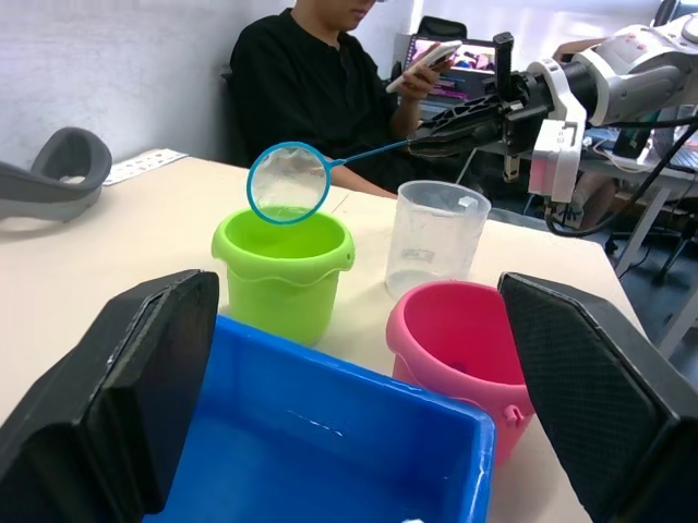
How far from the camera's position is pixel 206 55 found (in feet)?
3.008

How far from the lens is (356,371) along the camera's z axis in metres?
0.250

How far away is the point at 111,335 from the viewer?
0.214 feet

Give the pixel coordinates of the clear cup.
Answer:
(435, 236)

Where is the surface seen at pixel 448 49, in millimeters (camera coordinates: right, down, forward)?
(241, -482, 987)

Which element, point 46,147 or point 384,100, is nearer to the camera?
point 46,147

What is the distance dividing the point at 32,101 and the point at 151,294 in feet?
2.351

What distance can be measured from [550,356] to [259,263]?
27.3 cm

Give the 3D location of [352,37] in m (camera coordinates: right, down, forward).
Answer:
(0.022, -0.569, 1.104)

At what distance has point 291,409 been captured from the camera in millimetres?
273

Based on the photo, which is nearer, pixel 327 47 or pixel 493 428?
pixel 493 428

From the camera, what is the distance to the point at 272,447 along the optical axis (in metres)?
0.278

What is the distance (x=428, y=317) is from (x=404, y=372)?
64 mm

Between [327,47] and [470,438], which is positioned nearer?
[470,438]

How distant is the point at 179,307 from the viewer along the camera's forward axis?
7.5 cm

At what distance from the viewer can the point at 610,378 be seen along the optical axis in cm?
6.4

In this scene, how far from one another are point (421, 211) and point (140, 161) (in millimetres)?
600

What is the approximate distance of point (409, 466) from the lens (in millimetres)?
250
